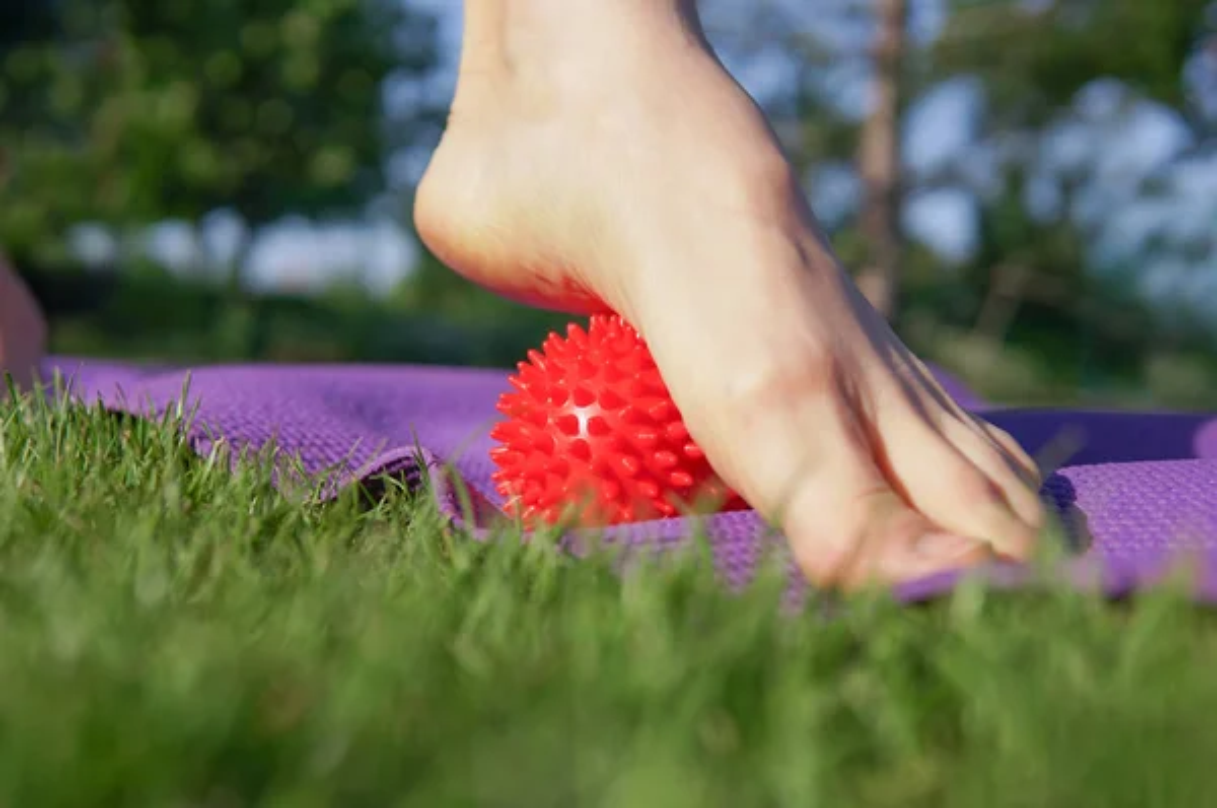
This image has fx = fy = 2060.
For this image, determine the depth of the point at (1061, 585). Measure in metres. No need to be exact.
0.50
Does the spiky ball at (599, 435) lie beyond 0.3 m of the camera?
yep
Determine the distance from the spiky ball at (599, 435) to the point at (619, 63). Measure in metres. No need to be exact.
0.12
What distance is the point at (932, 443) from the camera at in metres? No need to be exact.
0.60
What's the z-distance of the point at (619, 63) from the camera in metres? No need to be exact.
0.67
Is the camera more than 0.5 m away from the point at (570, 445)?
yep
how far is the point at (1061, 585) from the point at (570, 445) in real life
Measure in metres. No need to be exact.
0.19
